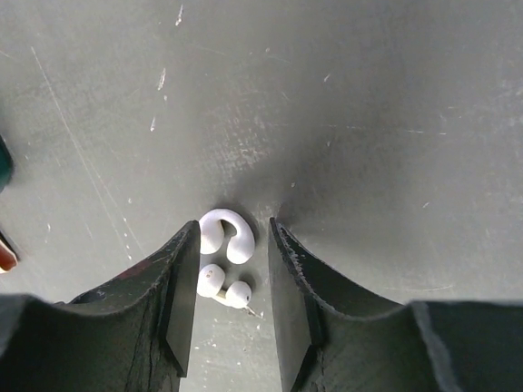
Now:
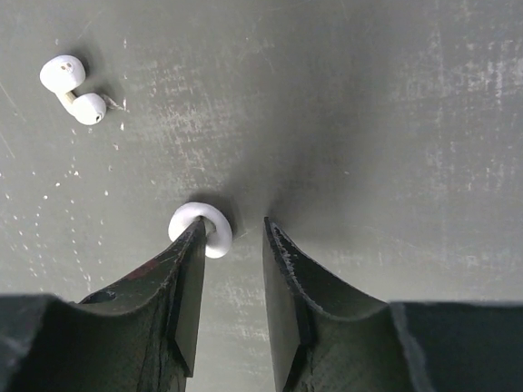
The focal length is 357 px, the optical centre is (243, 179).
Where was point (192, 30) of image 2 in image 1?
hidden
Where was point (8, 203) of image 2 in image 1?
hidden
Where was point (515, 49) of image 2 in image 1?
out of view
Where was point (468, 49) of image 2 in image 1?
out of view
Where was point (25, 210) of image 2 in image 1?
hidden
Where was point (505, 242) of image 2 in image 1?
out of view
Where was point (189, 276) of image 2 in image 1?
on the gripper
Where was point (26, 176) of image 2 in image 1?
hidden
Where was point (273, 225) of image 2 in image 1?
on the gripper
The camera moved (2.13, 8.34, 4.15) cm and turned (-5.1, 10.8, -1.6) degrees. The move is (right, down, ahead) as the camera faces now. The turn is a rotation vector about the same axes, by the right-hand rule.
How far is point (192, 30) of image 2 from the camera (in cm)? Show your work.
Match in image 1: hidden, so can't triangulate
Depth ~ 12.0 cm
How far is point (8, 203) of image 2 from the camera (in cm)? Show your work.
Match in image 1: hidden, so can't triangulate
Depth ~ 20.7 cm
